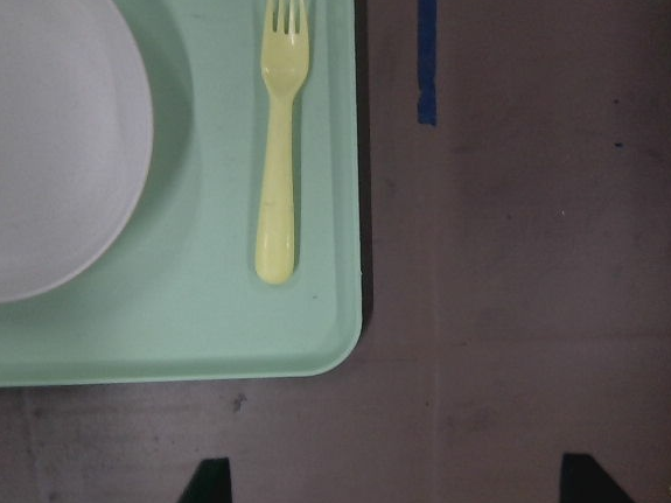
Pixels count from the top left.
Is it an upward or downward move in the gripper's image to point at the plate at x=63, y=92?
up
How much should the end effector move right or left, up or down, and forward or back to get to the fork?
left: 4.9 cm, then up: 16.7 cm, then forward: 14.4 cm
Lateral offset, tool tip to the mint-green tray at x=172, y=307?
left: 11.9 cm
Looking at the gripper, is the plate at x=63, y=92 off to its left or its right?
left
From the tips of the fingers, how far forward along the approach axis is the plate at x=63, y=92?
14.5 cm
